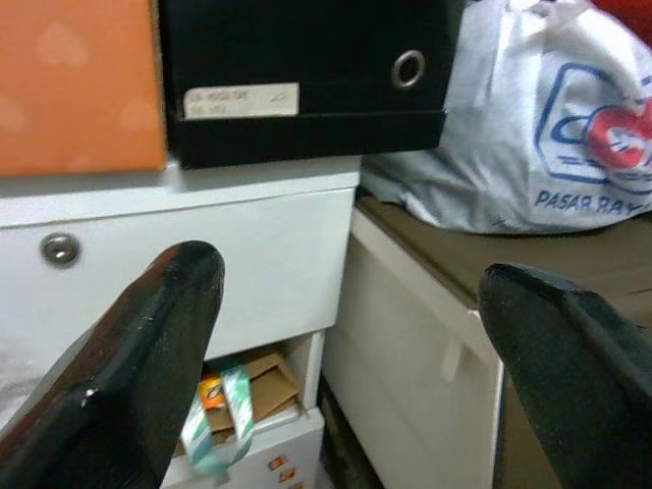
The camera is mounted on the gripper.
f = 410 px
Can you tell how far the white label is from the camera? ~267 mm
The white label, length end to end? ~72 mm
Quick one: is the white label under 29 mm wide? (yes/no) yes
